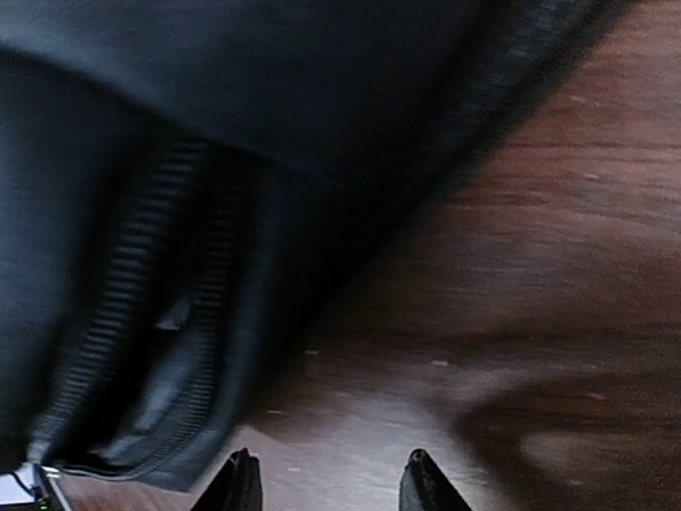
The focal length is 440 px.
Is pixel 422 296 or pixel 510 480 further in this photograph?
pixel 422 296

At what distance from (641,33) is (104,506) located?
15.72 inches

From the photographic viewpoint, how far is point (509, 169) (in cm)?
10.6

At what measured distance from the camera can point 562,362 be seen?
92 mm

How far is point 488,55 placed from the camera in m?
0.10

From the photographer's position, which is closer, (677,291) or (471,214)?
(677,291)

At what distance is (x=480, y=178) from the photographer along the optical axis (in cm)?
11.1

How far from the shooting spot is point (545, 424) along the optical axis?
9.3 cm

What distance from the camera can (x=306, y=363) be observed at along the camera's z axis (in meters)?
0.14

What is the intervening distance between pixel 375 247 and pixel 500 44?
65mm

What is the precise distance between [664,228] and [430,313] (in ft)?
0.21

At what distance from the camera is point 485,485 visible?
0.10 meters

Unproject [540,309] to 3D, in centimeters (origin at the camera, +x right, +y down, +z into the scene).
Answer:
(4.8, 1.3, 9.8)

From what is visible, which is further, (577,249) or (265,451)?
(265,451)

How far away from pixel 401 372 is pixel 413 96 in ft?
0.24

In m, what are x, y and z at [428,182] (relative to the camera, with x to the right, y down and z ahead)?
(0.024, -0.019, 0.115)

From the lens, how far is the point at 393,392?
12.2cm

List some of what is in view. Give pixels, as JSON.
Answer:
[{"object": "gaping zipper track", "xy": [127, 317]}]
